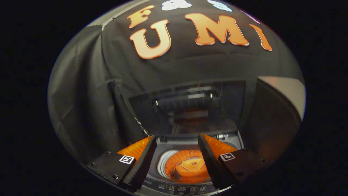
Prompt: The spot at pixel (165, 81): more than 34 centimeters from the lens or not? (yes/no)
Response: Yes.

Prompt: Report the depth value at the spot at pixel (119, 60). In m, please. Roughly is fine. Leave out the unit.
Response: 0.58

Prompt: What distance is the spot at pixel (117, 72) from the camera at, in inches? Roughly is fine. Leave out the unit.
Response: 24

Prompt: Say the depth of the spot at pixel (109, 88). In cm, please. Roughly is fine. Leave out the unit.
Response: 59

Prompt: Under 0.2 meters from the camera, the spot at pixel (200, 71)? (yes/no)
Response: No.

